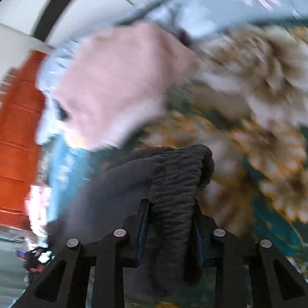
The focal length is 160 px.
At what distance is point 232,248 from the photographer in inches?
2.22

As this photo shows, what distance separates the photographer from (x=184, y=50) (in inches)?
9.79

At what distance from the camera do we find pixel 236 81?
188mm

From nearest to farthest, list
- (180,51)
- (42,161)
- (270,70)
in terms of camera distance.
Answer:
(270,70), (180,51), (42,161)

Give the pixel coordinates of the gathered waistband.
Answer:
(178, 184)

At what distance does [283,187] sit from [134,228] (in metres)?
0.149

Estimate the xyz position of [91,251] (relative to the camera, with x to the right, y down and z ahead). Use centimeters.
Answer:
(-3.4, 5.0, 6.6)

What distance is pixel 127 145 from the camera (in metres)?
0.304

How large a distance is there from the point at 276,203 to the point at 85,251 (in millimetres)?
171

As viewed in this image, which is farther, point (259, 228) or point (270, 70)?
point (270, 70)

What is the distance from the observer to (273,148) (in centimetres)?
13.6

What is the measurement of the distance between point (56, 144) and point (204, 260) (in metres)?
0.955

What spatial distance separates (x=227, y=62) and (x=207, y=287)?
0.332 metres

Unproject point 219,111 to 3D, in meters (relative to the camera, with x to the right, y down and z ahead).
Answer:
(0.089, -0.060, 0.196)

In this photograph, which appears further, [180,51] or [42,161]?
[42,161]

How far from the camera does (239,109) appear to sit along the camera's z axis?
0.177m

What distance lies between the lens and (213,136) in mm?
193

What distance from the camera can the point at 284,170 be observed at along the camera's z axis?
12.2cm
